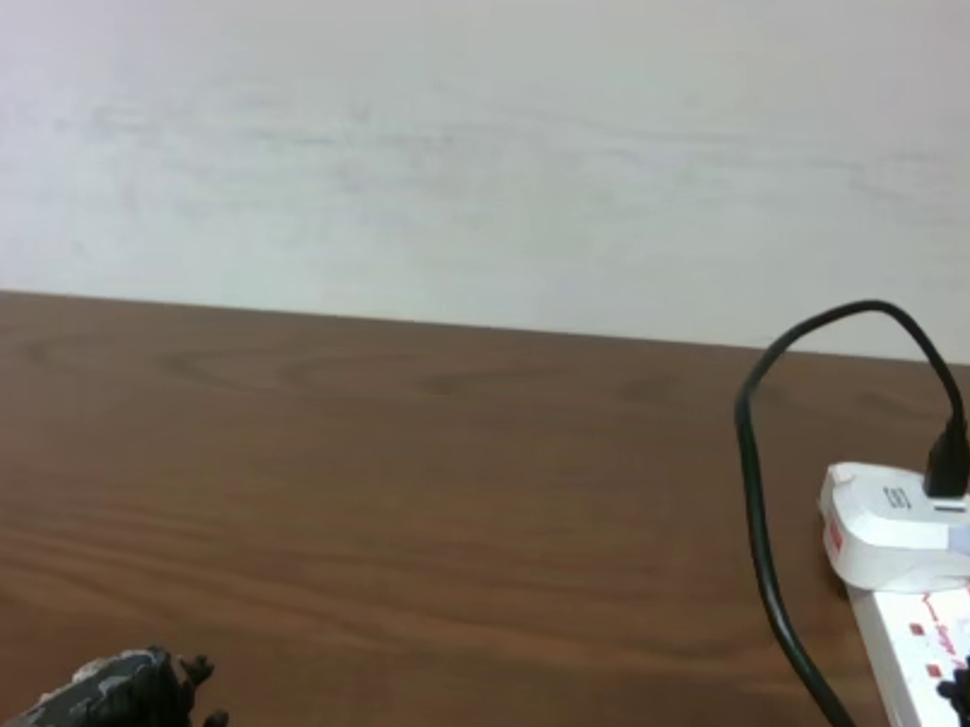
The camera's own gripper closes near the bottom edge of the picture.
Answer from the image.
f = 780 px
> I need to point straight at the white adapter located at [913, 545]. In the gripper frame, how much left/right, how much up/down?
The gripper should go 14.3 cm to the right and 10.4 cm down.
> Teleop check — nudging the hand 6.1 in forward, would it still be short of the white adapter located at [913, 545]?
Yes.
